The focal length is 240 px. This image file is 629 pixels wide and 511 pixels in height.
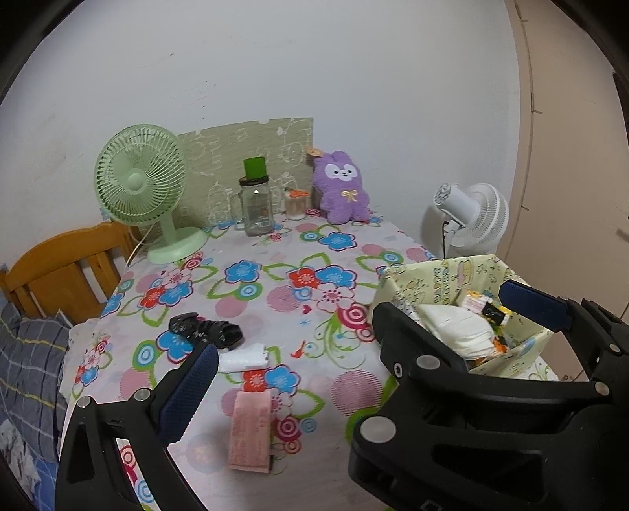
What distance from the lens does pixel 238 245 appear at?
21.63 inches

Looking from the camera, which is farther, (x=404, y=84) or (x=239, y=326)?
(x=404, y=84)

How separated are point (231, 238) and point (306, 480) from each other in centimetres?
55.2

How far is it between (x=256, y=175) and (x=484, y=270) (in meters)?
0.498

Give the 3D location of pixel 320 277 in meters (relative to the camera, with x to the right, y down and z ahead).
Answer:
(0.006, 0.005, 0.432)

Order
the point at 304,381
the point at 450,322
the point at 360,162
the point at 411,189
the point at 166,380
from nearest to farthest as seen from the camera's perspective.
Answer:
the point at 166,380
the point at 450,322
the point at 304,381
the point at 360,162
the point at 411,189

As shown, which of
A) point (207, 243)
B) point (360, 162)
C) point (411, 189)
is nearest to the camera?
point (207, 243)

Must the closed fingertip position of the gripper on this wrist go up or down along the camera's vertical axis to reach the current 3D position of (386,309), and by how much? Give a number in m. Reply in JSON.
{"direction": "up", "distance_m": 0.020}

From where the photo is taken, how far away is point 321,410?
0.230 meters

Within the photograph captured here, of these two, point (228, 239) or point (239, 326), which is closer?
point (239, 326)

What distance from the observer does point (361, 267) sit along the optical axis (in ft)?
1.493

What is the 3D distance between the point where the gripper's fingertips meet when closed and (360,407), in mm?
155

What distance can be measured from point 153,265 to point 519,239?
152.8 centimetres

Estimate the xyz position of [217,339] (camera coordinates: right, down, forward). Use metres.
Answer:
(-0.123, 0.080, 0.276)

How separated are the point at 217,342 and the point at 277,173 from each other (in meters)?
0.535

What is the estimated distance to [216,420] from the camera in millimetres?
214

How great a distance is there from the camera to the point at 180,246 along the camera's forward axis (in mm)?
516

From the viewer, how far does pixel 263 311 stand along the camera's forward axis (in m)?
0.362

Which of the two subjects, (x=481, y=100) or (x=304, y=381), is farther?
(x=481, y=100)

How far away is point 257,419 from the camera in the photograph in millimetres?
211

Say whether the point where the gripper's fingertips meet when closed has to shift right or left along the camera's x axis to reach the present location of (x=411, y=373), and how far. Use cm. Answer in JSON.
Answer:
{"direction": "right", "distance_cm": 2.6}

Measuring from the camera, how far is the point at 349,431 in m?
0.208

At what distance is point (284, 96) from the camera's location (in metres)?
0.532

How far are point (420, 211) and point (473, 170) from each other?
35.0 cm

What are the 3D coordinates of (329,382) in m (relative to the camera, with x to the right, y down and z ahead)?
(0.014, 0.124, 0.259)

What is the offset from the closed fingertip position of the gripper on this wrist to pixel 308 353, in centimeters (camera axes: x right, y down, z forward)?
(-1.1, 6.5, 16.6)

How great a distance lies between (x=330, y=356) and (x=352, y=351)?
2.9 centimetres
